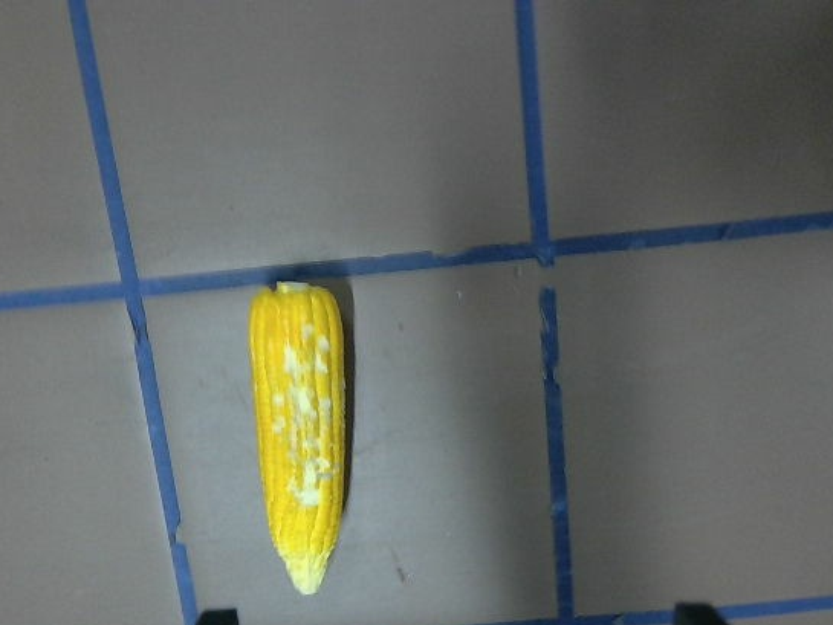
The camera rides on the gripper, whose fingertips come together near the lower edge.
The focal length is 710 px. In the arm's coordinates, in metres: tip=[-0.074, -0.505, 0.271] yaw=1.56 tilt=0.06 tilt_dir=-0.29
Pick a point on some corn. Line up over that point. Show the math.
Corn: at (294, 320)
Where the gripper would land: (427, 389)
Offset right in the picture ≈ -0.070 m
Offset up in the picture ≈ 0.047 m
Picture right, in the arm's axes = (cos(yaw), sin(yaw)) = (cos(1.56), sin(1.56)) = (0.011, 1.000)
Picture up, in the arm's axes = (-sin(yaw), cos(yaw)) = (-1.000, 0.011)
Move = offset right * picture right + offset up * picture up = -0.070 * (0.011, 1.000) + 0.047 * (-1.000, 0.011) = (-0.048, -0.069) m
Goal = tip + move = (-0.074, -0.505) + (-0.048, -0.069) = (-0.122, -0.574) m
Distance to move = sqrt((-0.048)^2 + (-0.069)^2) = 0.084 m
Already lined up (within 0.02 m)? 0.084 >= 0.02, so no
